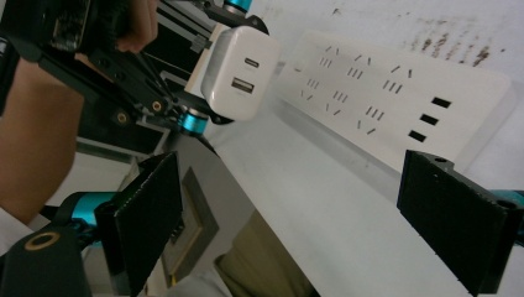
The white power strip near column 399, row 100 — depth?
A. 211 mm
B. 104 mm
A.
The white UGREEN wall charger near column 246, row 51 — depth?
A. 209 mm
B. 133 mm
B.
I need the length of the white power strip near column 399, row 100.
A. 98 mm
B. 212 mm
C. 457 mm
B.
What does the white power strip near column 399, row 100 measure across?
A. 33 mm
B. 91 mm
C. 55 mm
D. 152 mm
B.
